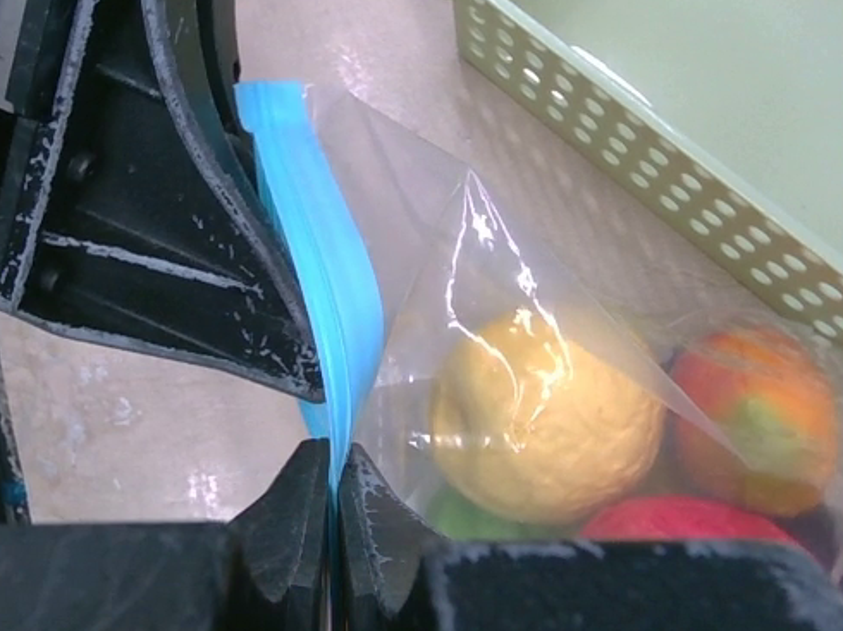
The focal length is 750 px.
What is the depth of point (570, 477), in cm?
21.9
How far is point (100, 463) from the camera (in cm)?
33.3
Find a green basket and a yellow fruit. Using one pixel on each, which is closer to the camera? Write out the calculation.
Green basket: pixel (764, 11), depth ≈ 33.3 cm
Yellow fruit: pixel (547, 423), depth ≈ 22.2 cm
Depths: 22.2 < 33.3
Answer: yellow fruit
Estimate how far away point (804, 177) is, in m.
0.316
